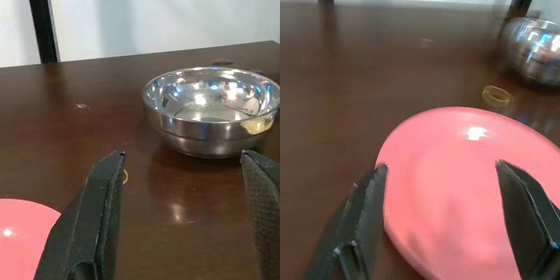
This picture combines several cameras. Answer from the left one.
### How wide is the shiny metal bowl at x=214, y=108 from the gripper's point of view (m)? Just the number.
0.136

